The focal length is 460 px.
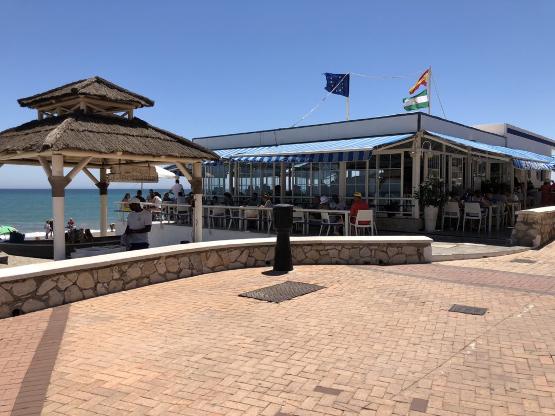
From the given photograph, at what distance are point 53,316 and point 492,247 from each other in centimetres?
941

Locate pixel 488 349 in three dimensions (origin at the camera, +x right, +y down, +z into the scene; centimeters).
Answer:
(212, 142, 463)

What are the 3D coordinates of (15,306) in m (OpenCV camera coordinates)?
(-3.38, 1.28, 5.96)

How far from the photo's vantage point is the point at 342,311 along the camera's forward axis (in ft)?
19.7

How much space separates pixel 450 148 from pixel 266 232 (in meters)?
7.28

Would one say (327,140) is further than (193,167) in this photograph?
Yes

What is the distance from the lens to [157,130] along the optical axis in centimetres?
1080

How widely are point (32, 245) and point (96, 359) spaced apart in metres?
9.76

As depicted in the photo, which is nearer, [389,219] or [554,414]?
[554,414]

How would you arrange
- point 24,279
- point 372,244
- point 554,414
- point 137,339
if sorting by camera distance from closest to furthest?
point 554,414, point 137,339, point 24,279, point 372,244

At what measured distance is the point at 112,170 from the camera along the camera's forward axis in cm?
1298

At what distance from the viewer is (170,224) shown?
16812 mm

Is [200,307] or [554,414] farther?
[200,307]

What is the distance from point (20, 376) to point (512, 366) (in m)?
4.41

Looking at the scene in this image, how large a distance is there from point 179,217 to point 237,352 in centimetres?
1331

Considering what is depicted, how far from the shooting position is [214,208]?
16.0 m

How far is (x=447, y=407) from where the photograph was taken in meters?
3.46

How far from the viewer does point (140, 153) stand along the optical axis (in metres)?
9.27

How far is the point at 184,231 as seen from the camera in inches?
630

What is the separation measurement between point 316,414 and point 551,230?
12.1 m

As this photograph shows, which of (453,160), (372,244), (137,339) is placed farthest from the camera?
(453,160)

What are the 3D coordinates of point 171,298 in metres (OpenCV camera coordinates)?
(-1.55, 1.32, 6.73)

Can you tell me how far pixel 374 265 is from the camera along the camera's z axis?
9.29 meters
